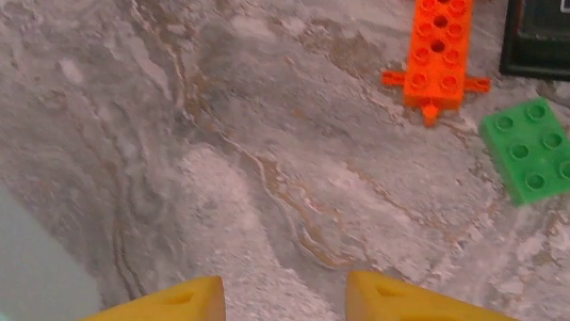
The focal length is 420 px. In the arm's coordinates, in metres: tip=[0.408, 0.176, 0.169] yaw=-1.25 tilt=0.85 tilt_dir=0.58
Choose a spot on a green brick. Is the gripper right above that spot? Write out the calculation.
Green brick: at (536, 159)
Going straight down, the gripper lands at: (361, 293)
Gap right in the image ≈ 0.094 m
Gap up in the image ≈ 0.060 m
Image right, in the arm's axes = (cos(yaw), sin(yaw)) = (cos(-1.25), sin(-1.25)) = (0.315, -0.949)
Image up, in the arm's axes = (-sin(yaw), cos(yaw)) = (0.949, 0.315)
Move = gap right * image right + gap up * image up = 0.094 * (0.315, -0.949) + 0.060 * (0.949, 0.315) = (0.087, -0.070) m
New position = tip + move = (0.408, 0.176) + (0.087, -0.070) = (0.495, 0.106) m
Length of the move = sqrt(0.087^2 + (-0.070)^2) = 0.112 m
Lined up (within 0.02 m)? 0.112 >= 0.02, so no
